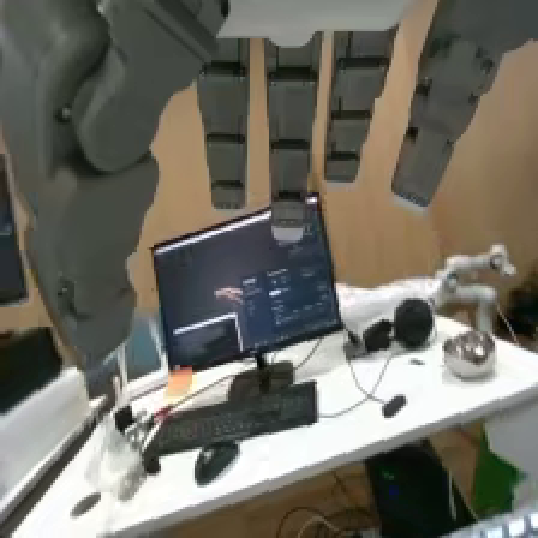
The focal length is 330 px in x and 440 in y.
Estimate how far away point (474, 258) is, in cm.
252.3
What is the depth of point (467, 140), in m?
2.801
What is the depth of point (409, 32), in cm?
253.2
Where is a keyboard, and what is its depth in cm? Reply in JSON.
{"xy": [231, 421], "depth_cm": 84.9}
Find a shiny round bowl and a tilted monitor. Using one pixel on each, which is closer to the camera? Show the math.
Shiny round bowl: pixel (469, 354), depth ≈ 75.5 cm
Tilted monitor: pixel (250, 289), depth ≈ 102.3 cm
Compare the depths: 75.5 < 102.3
Closer to the camera: shiny round bowl
